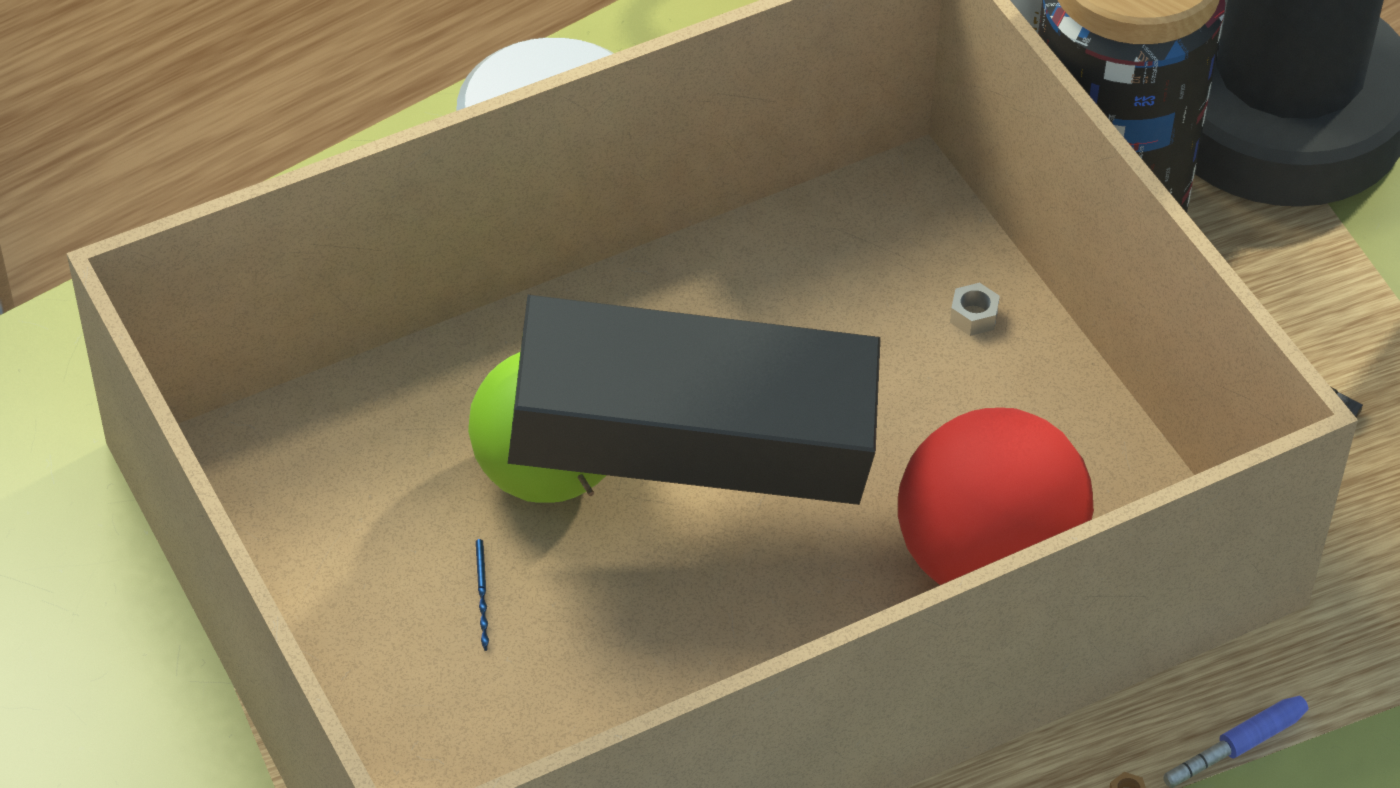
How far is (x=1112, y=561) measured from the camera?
1228 mm

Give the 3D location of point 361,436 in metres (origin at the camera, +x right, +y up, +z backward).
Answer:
(-0.141, -0.018, -1.380)

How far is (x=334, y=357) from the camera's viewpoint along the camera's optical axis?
1.402 m

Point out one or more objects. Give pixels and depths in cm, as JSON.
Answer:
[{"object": "plug", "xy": [1241, 738], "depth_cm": 128.3}, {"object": "nut", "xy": [974, 298], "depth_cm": 142.6}]

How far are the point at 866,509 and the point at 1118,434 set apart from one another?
0.375 ft

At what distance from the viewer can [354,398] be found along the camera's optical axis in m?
1.393

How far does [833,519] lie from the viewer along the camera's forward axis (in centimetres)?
135.6

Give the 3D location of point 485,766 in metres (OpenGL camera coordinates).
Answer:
(-0.083, -0.144, -1.279)

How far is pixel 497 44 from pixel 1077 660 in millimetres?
1468

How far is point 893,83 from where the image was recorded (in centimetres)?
145.4

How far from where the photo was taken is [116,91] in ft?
8.589

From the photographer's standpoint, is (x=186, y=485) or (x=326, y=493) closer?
(x=186, y=485)

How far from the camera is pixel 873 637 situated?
3.878 ft

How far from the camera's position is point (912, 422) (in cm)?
138.8

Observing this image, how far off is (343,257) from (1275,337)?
380mm

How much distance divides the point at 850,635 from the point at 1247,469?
168 millimetres

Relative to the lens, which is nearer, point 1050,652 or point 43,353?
point 1050,652

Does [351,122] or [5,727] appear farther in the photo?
[351,122]
